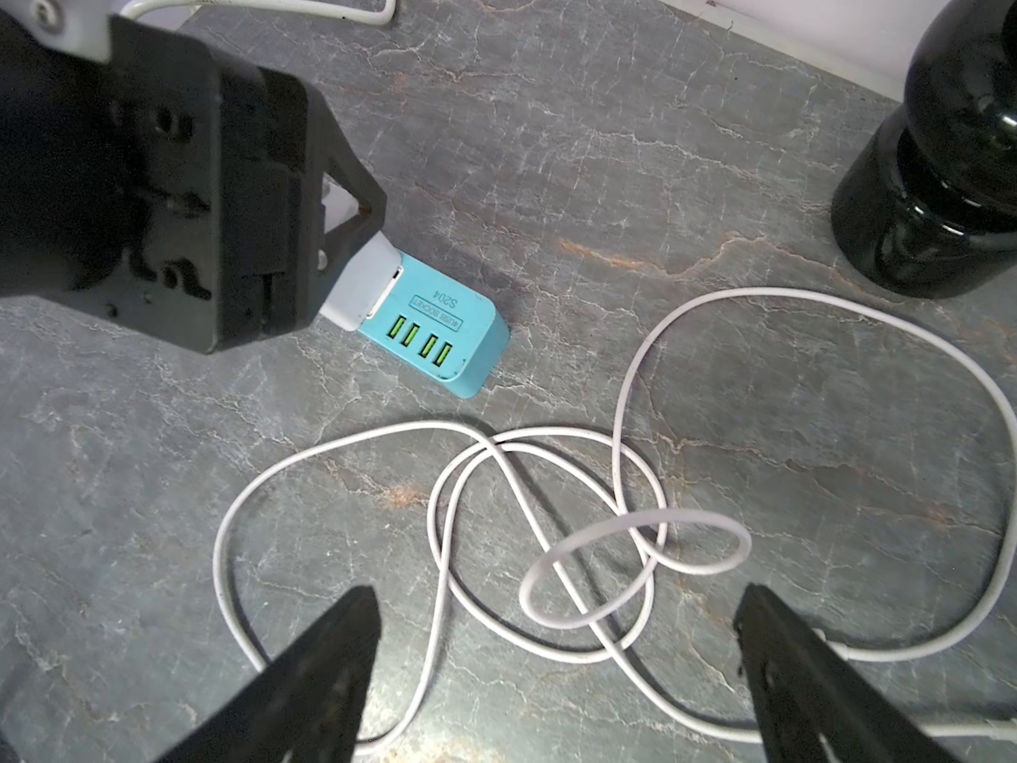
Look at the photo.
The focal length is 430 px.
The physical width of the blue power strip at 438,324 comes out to 0.05 m.
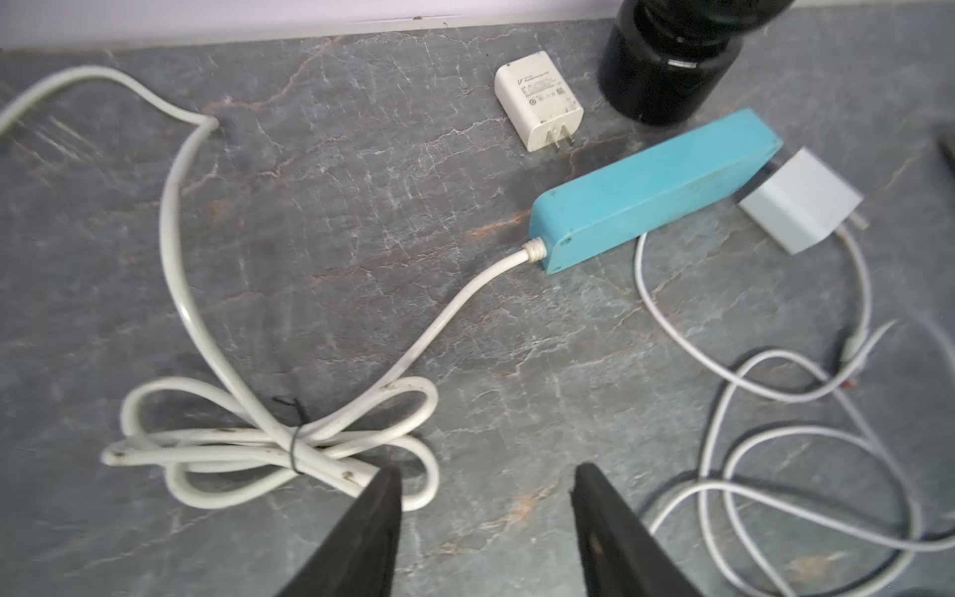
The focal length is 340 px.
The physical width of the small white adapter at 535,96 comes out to 0.05 m.
